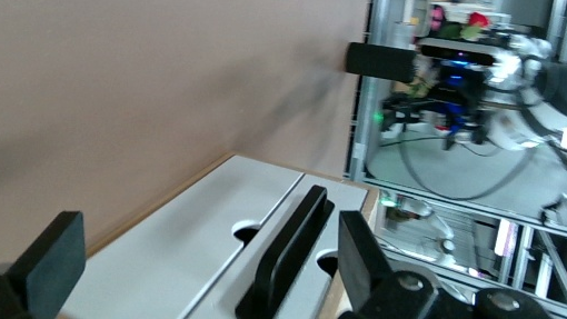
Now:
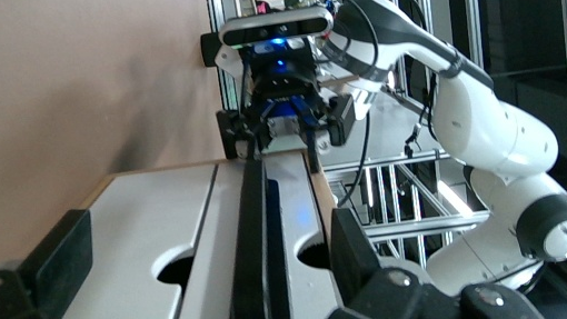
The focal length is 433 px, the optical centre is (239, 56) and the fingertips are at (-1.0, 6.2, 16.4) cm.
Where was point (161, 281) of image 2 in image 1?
[235, 237]
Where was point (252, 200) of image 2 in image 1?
[304, 209]
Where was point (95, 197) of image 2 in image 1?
[217, 164]
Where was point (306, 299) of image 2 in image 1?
[306, 283]
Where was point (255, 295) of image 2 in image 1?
[270, 264]
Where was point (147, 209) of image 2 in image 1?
[245, 187]
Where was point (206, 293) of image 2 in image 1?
[253, 256]
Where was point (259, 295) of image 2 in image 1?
[272, 265]
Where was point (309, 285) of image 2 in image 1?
[313, 277]
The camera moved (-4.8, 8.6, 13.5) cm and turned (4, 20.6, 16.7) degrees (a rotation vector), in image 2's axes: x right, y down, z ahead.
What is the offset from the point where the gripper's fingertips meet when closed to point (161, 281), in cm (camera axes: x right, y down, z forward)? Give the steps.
Match in image 1: (235, 237)
Lens distortion: small
Corrected for the turn = (235, 237) rotated by (-4, -20.6, -16.7) degrees = (135, 300)
Parallax in x = 135 - 161 = -26 px
Pixels from centre = 135 - 239 = -104 px
Depth = (focal length * move right - pixels from centre * move ahead) / parallax = (433 * (-4.8) - (-104) * 13.5) / (-26) = (-2078.4 - (-1404)) / (-26) = -674.4 / (-26) = 25.9 cm
Right of the camera ≈ -4.6 cm
Down from the camera ≈ 13.6 cm
From the fingertips = (right, down, depth) - fingertips = (-4.6, 13.6, 25.9) - (-1.0, 6.2, 16.4) = (-3.6, 7.4, 9.5) cm
Between the fingers? no
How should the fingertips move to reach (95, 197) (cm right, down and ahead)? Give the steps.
Match in image 1: (217, 164)
Lens distortion: small
Corrected for the turn = (217, 164) rotated by (-4, -20.6, -16.7) degrees = (92, 232)
Parallax in y = 232 - 197 = 35 px
Pixels from centre = 232 - 56 = 176 px
Depth = (focal length * move down - pixels from centre * move ahead) / parallax = (433 * 8.6 - 176 * 13.5) / 35 = (3723.8 - 2376) / 35 = 1347.8 / 35 = 38.5 cm
Right of the camera ≈ -13.0 cm
Down from the camera ≈ 12.6 cm
From the fingertips = (right, down, depth) - fingertips = (-13.0, 12.6, 38.5) - (-1.0, 6.2, 16.4) = (-12.0, 6.4, 22.1) cm
Between the fingers? no
